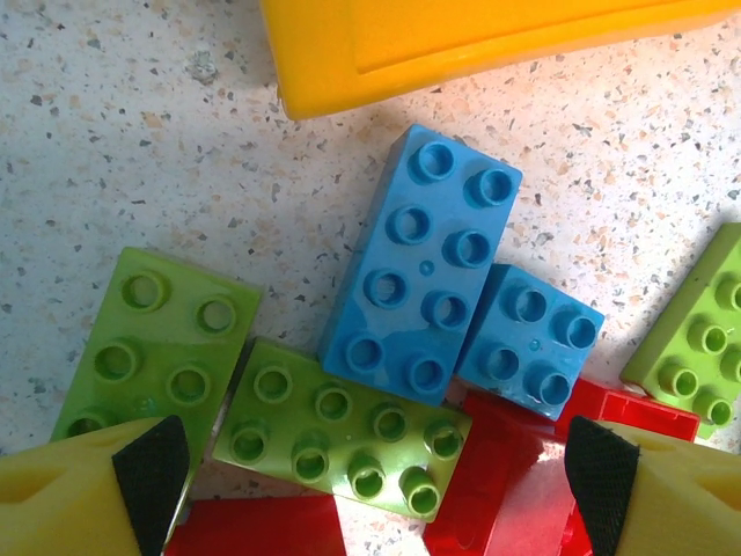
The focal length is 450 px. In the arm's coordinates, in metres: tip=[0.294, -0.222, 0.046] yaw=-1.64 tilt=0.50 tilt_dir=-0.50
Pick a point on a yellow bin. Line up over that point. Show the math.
Yellow bin: at (463, 46)
Going straight down, the gripper lands at: (357, 408)
Gap right in the picture ≈ 0.019 m
Gap up in the picture ≈ 0.084 m
Picture right, in the arm's axes = (cos(yaw), sin(yaw)) = (cos(-1.64), sin(-1.64)) = (-0.069, -0.998)
Picture up, in the arm's axes = (-sin(yaw), cos(yaw)) = (0.998, -0.069)
Move = gap right × picture right + gap up × picture up = 0.019 × (-0.069, -0.998) + 0.084 × (0.998, -0.069) = (0.083, -0.025) m
New position = tip + move = (0.294, -0.222) + (0.083, -0.025) = (0.377, -0.247) m
Length of the move = √(0.083² + (-0.025)²) = 0.087 m
Lined up to begin with (within 0.02 m)? 0.087 ≥ 0.02, so no
